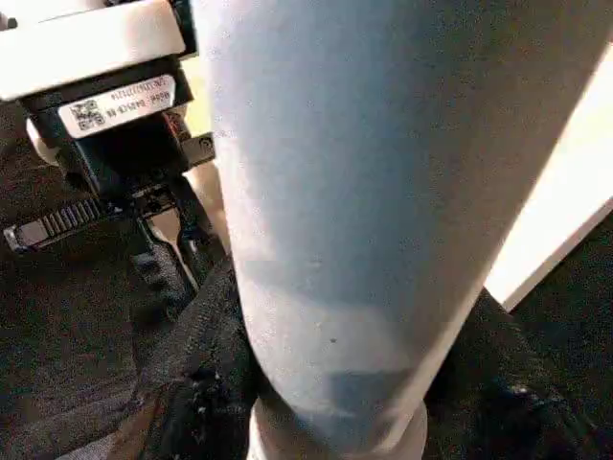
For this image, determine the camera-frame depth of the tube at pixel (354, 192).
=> about 1.8 in
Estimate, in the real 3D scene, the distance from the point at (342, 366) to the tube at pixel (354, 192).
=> about 1.4 in
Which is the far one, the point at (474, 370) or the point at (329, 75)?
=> the point at (474, 370)
